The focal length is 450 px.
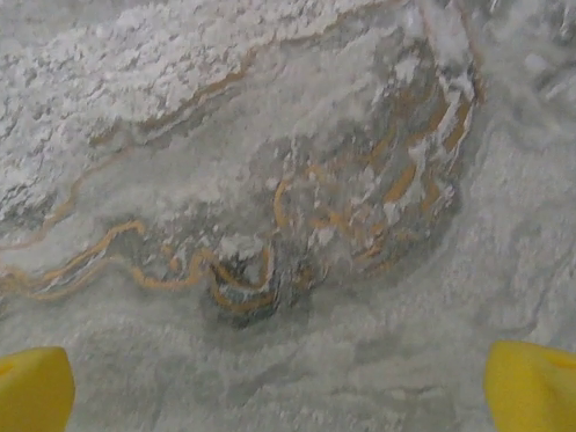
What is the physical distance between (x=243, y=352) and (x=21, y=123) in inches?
3.52

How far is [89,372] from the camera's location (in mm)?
116

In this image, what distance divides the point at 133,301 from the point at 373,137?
0.081 meters

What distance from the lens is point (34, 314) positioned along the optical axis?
0.117 meters

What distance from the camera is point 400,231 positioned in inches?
5.04

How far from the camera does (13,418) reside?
7.5 cm

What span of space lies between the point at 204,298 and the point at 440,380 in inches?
2.62

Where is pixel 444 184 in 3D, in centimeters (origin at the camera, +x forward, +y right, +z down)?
(13.1, 4.5, -0.9)

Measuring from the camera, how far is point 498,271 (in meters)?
0.128

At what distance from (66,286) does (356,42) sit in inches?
4.27

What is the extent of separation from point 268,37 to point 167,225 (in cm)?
6.3

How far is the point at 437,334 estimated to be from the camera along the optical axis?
125 mm

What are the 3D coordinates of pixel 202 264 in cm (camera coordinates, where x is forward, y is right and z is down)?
(12.3, -2.3, 1.3)

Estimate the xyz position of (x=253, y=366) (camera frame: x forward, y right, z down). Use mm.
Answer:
(120, -9, 39)

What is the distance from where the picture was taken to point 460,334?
0.125 m

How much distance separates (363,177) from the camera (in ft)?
0.424

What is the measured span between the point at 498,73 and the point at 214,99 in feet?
0.284

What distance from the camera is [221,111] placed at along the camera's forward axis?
0.129 m
